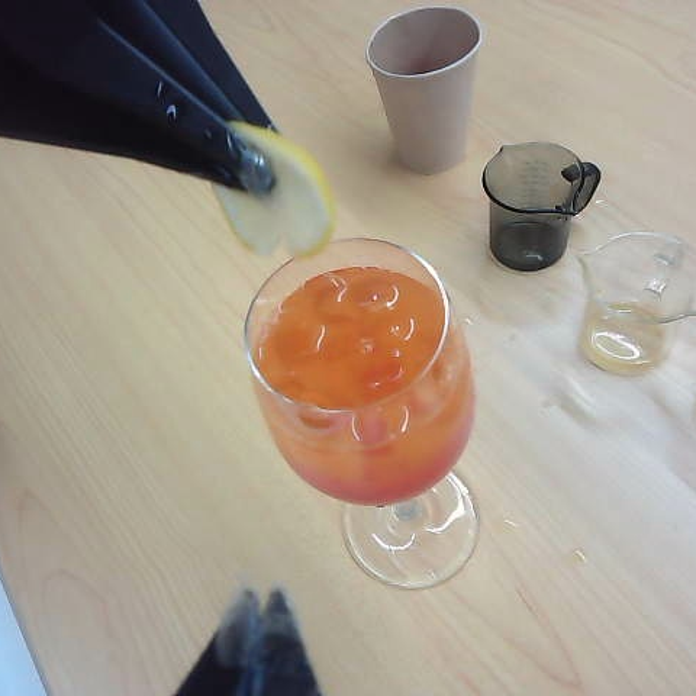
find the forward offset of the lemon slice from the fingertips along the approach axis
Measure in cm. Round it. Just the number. 11
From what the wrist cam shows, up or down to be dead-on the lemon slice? up
